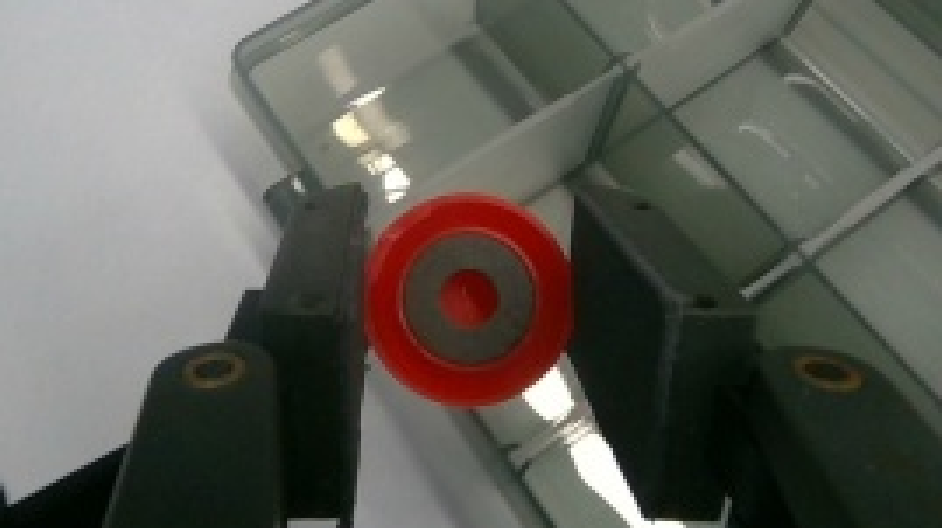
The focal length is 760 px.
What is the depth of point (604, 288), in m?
0.08
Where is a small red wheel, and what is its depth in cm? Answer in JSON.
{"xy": [467, 267], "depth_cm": 8.9}
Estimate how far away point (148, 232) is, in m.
0.19
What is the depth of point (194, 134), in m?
0.20
